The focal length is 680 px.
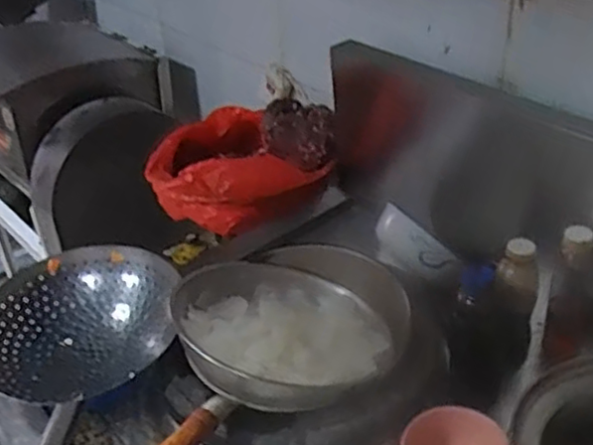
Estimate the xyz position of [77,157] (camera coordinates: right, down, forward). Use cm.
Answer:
(-50.4, -14.9, 160.8)

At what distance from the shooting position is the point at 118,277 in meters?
1.080

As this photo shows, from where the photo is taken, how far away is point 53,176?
160.5cm

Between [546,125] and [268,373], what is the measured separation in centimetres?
62.9

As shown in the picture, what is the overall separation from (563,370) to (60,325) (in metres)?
0.725

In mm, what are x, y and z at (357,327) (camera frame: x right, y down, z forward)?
(90, 155, 996)

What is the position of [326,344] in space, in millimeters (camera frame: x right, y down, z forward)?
(42, 171, 949)

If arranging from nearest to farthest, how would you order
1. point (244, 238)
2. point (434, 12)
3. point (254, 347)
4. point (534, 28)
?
point (254, 347) < point (534, 28) < point (434, 12) < point (244, 238)

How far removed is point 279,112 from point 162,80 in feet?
2.064

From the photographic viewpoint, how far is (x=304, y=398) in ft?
2.734

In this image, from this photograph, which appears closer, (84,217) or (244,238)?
(244,238)

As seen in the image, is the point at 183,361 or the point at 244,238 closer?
the point at 183,361

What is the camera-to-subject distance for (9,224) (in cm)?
226.7

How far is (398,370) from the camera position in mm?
867

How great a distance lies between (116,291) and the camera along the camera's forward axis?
42.28 inches

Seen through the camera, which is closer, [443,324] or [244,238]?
[443,324]

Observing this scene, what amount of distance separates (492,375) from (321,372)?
248mm

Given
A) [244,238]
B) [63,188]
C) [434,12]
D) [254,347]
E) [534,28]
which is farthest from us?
[63,188]

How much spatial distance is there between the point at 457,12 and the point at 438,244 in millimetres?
398

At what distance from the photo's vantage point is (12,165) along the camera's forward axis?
2.188 meters

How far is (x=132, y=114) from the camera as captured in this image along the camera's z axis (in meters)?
1.643

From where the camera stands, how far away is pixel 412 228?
3.466 ft

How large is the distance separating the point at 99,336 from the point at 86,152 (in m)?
0.698
